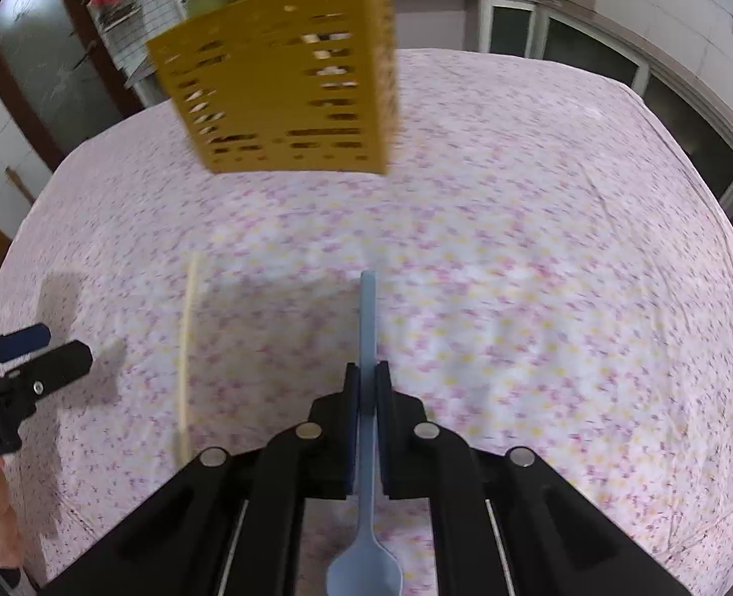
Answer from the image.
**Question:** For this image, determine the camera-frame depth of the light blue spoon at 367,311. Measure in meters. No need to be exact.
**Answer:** 0.14 m.

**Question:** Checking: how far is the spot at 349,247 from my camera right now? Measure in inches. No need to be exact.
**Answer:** 7 in.

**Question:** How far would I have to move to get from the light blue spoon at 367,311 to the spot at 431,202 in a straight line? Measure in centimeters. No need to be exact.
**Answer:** 9 cm.

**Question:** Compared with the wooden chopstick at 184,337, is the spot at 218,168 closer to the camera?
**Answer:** No.

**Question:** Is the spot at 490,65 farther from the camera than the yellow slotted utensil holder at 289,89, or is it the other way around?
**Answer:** The spot at 490,65.

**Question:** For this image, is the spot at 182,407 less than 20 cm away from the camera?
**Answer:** Yes.

